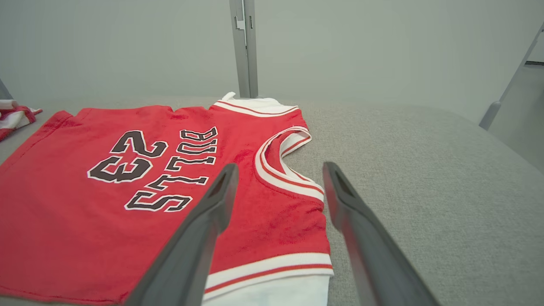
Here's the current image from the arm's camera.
Please compare the spot at <313, 139> and the spot at <497, 43> and say which is nearer to the camera.
spot at <313, 139>

Please compare the spot at <222, 179> and the spot at <233, 265> and say which is nearer to the camera.
spot at <222, 179>

Please compare the spot at <333, 175> and the spot at <213, 77> and say which is nearer to the camera.
spot at <333, 175>

Checking: how far is the spot at <208, 167> from my camera right now (m)?
0.260

Measure the spot at <208, 167> to the spot at <233, 265>, straight line. (Unit: m)
0.122

Estimate how far the spot at <213, 77> lies from the spot at <333, 175> in the physical scene. (Unit: m)
0.742

